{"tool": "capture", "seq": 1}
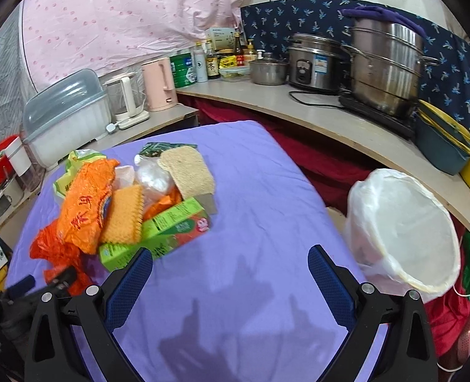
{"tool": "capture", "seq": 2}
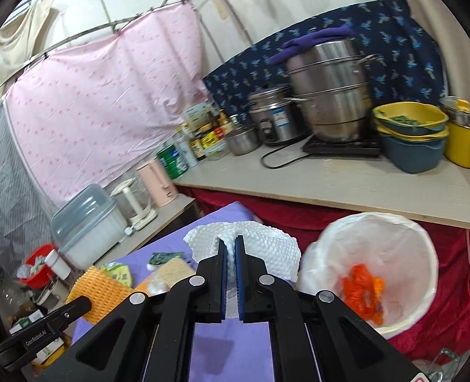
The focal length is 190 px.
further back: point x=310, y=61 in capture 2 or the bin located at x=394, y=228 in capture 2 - Point x=310, y=61 in capture 2.
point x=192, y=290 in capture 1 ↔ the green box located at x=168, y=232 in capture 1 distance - 7 centimetres.
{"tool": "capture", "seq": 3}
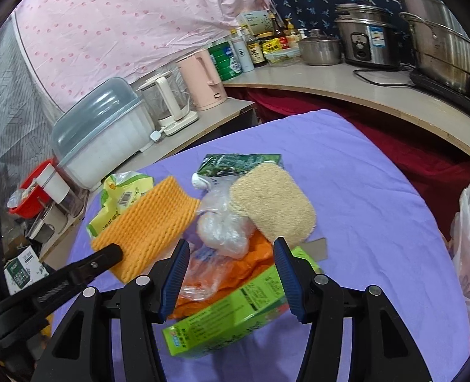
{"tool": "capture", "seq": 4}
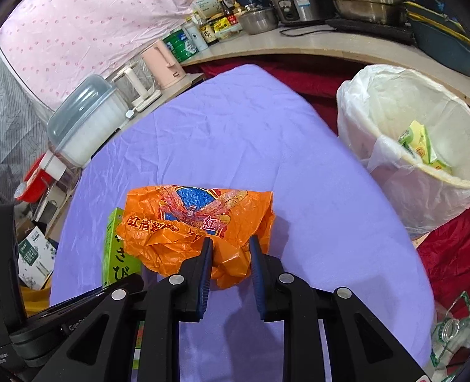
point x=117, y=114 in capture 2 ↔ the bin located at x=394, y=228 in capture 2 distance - 127 centimetres.
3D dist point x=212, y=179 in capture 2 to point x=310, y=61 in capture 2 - 60 centimetres.
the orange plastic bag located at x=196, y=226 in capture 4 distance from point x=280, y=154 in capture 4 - 13 centimetres.
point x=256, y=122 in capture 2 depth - 84 centimetres.
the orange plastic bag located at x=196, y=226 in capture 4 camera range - 15 centimetres.
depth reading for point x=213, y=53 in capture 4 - 66 centimetres.
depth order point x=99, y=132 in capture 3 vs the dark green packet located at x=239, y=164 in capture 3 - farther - Point x=99, y=132 in capture 3.
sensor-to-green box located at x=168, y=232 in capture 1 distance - 22 centimetres.
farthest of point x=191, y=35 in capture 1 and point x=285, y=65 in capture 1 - Point x=191, y=35 in capture 1.
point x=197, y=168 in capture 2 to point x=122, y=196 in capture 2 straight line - 44 centimetres.
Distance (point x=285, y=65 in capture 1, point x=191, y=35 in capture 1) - 60 centimetres.
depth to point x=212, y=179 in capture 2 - 83 centimetres.
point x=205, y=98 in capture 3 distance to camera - 69 centimetres.
